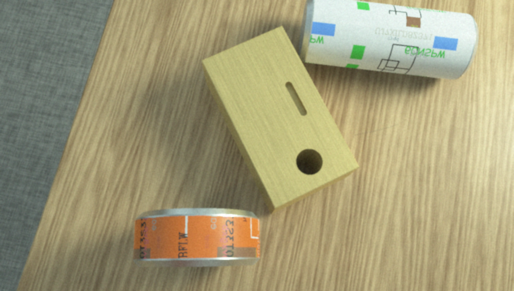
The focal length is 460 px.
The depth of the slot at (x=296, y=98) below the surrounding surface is 5 mm.
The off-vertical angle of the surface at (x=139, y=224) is 31°.
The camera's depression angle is 76°.
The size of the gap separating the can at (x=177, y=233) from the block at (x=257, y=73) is 13 mm.
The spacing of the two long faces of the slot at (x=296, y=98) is 5 mm.
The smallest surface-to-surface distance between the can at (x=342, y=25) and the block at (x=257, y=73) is 8 mm.
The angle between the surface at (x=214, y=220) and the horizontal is 20°.
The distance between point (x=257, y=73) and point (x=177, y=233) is 136 mm.
